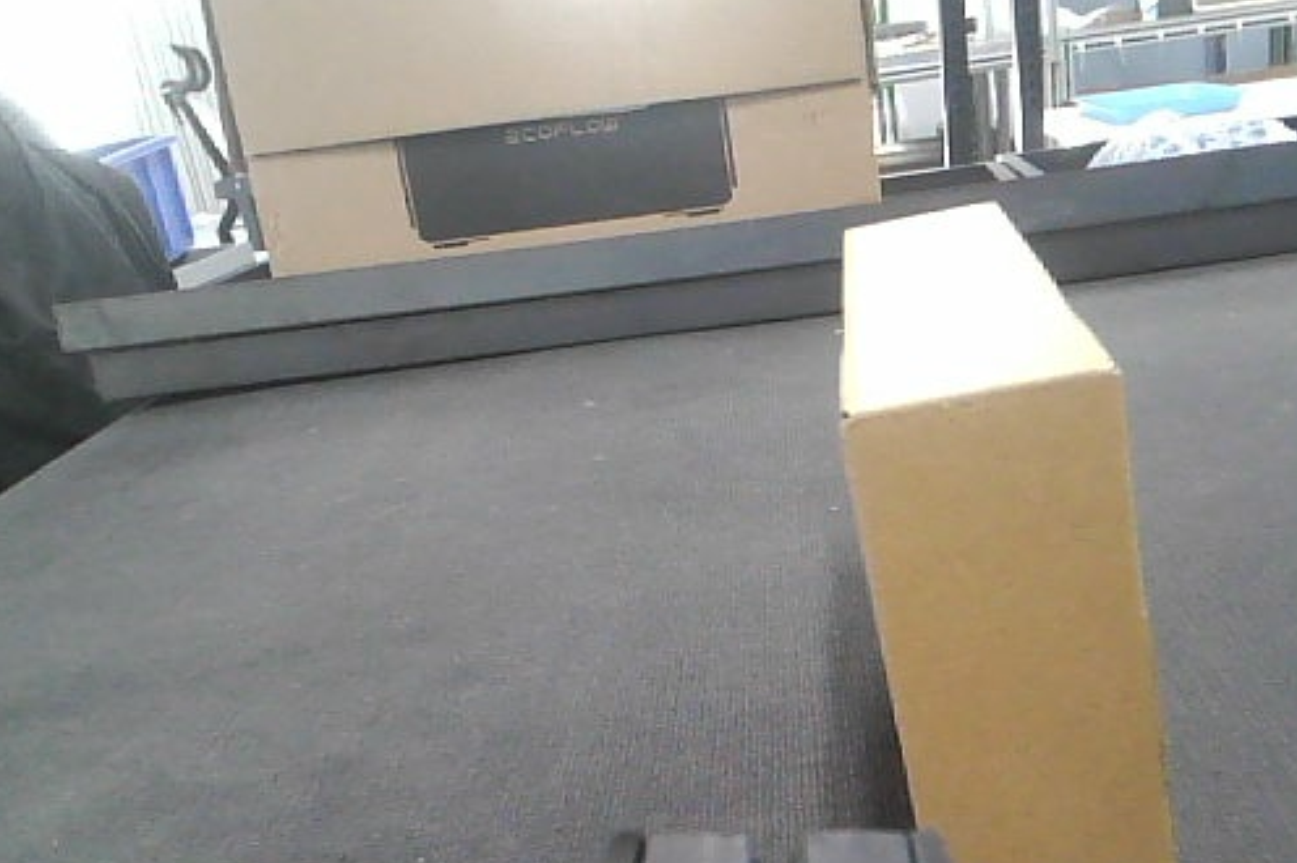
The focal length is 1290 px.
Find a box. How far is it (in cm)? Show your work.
Position in the image: (981, 398)
Opposite edges: (879, 624), (1141, 593)
Span in pixels = sqrt((1141 - 879)^2 + (624 - 593)^2) = 264 px
Physical span ≈ 5.1 cm
Depth = focal length * physical span / span in pixels = 1290 * 5.1 / 264 = 24.9 cm
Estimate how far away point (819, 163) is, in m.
0.958
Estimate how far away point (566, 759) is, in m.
0.428
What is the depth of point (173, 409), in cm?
101.1
